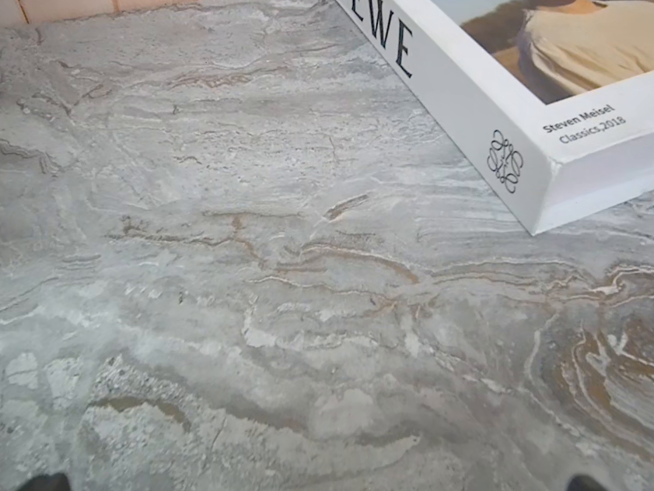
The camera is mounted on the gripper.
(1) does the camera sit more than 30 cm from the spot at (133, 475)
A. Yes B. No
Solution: B.
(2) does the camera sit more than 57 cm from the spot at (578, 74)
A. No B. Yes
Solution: A.
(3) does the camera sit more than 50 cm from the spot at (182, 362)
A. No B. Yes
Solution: A.
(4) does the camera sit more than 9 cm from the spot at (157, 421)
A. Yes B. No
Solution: A.
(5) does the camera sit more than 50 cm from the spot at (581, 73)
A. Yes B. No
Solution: B.
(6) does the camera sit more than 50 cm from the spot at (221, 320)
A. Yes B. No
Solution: B.
